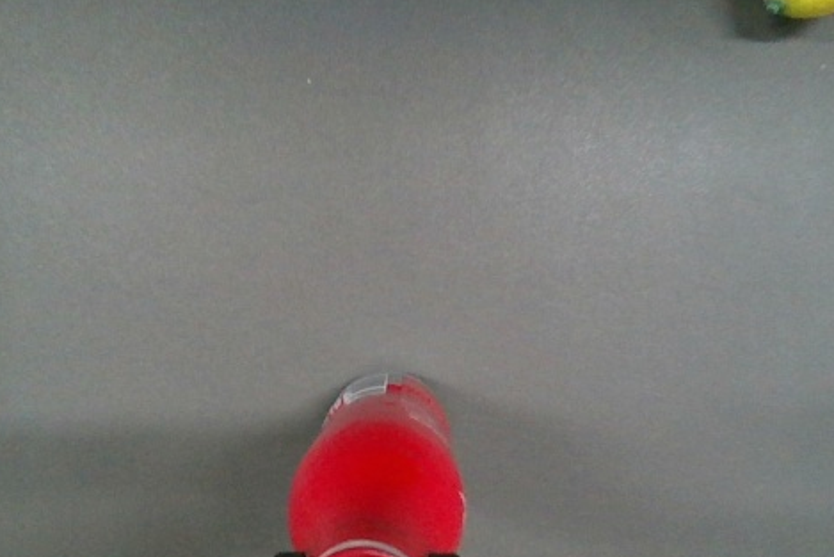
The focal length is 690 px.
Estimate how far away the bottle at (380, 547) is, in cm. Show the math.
Physical size ≈ 4.0 cm
Edges: (294, 547), (456, 547)
Apparent size = 456 - 294 = 162 px
Depth = focal length · physical size / apparent size = 690 · 4.0 / 162 = 17.0 cm
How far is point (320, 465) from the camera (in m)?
0.186
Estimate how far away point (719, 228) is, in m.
0.308
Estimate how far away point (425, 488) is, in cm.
17.7
